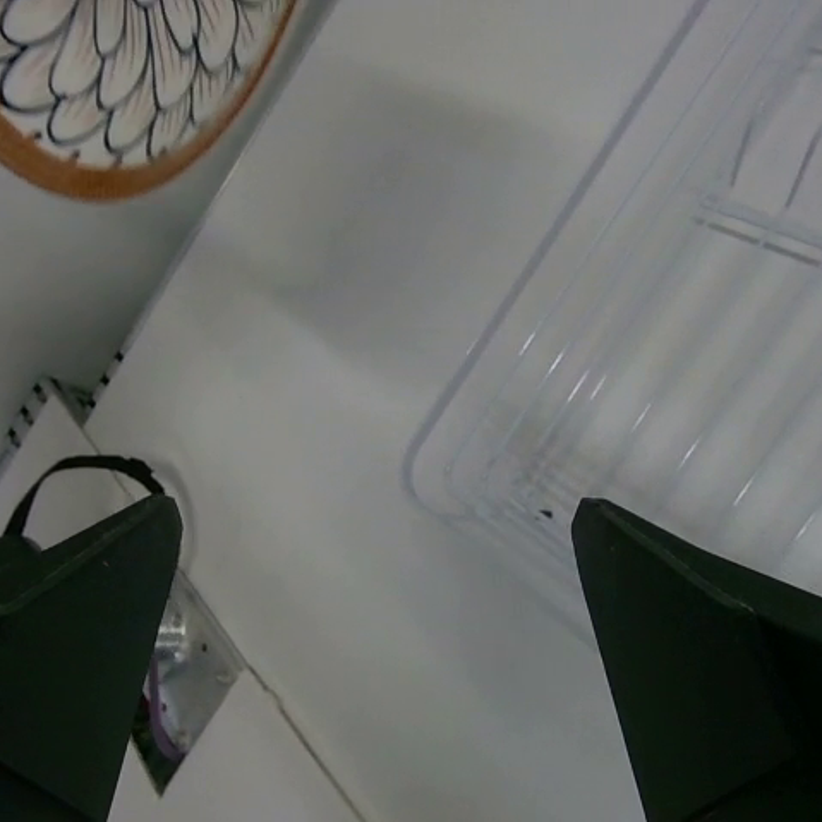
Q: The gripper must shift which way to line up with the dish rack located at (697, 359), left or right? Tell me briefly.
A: From what I can see, right.
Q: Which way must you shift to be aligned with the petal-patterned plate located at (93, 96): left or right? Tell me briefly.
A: For the petal-patterned plate, it's left.
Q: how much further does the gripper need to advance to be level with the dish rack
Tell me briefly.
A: About 18.3cm.
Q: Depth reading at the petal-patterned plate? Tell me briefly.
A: About 23.5cm from the camera.
